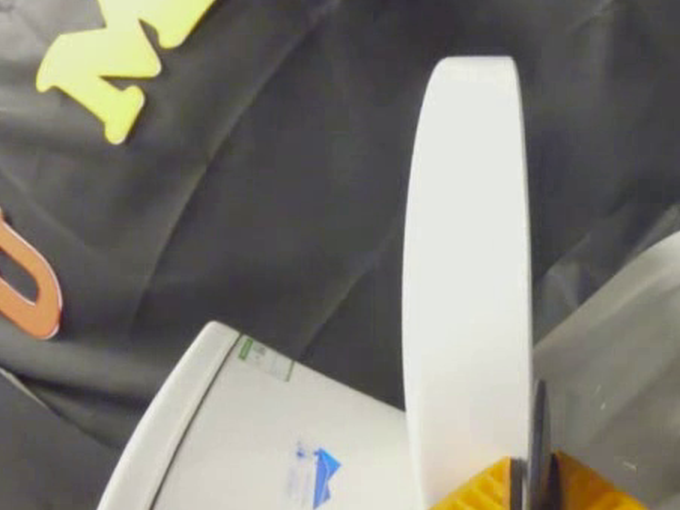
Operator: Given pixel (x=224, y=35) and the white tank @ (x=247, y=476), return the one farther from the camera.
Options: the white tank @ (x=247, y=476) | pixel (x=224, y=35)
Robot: pixel (x=224, y=35)
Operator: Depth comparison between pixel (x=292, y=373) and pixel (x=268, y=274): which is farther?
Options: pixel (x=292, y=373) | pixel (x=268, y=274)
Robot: pixel (x=268, y=274)
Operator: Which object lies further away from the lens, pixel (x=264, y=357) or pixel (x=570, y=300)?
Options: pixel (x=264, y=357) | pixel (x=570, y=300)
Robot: pixel (x=570, y=300)
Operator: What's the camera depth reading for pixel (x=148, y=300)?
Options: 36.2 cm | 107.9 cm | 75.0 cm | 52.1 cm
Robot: 107.9 cm
